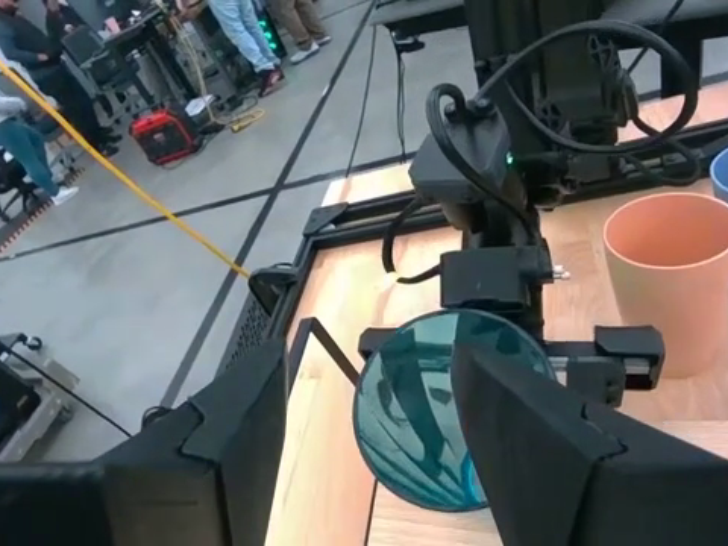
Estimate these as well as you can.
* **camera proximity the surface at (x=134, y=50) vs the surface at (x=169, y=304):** surface at (x=169, y=304)
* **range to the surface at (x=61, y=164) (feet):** 15.4
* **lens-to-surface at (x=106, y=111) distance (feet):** 14.7
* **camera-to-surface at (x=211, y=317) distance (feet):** 7.2
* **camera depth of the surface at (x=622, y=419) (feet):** 0.2
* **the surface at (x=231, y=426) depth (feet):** 0.2
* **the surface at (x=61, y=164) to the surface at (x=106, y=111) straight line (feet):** 2.5
